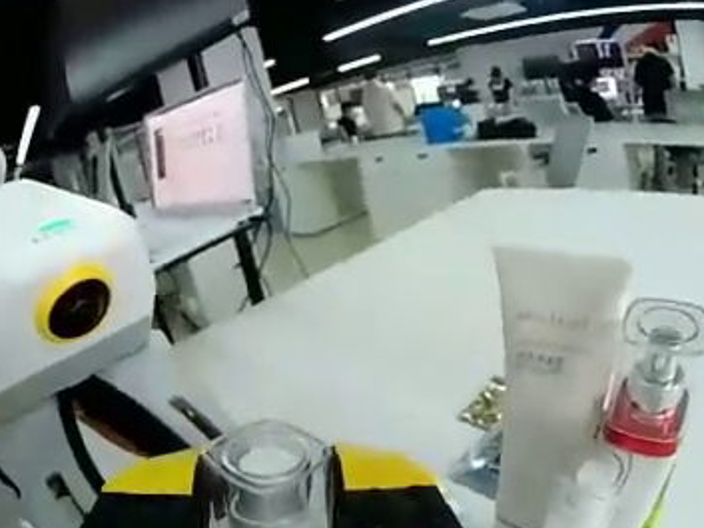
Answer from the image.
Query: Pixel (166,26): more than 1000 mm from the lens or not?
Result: Nope.
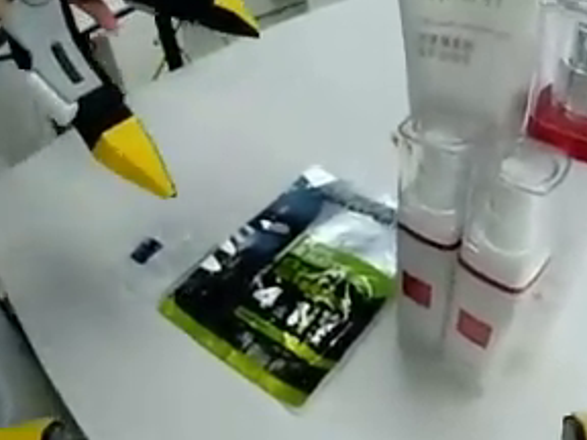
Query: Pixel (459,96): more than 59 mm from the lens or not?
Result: Yep.
